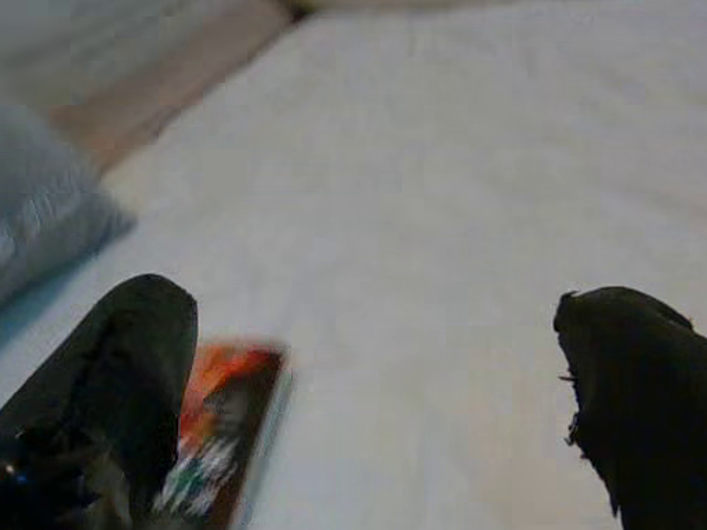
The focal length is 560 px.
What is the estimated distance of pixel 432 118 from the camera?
60.2 cm

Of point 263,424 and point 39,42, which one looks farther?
point 39,42

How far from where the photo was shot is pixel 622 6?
82.3 cm

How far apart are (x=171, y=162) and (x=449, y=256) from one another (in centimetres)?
33.9

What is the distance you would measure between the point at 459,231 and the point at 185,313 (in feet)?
1.157

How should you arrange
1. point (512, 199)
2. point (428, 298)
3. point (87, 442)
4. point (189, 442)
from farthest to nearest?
point (512, 199) > point (428, 298) > point (189, 442) > point (87, 442)

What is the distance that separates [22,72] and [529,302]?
20.52 inches

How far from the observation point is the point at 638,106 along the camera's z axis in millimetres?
559

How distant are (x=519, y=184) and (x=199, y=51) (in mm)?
532

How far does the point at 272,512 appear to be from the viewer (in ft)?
0.868

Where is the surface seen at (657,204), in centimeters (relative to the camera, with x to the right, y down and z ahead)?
(22.8, -4.5, 42.7)

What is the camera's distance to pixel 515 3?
908mm

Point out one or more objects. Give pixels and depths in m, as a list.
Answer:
- book (225, 411): 0.293 m

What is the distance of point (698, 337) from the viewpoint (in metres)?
0.080

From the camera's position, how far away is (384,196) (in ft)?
1.590

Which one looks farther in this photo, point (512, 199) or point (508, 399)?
point (512, 199)

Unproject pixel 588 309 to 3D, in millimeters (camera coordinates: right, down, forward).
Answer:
(40, 8, 97)

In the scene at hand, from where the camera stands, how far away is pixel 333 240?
439mm
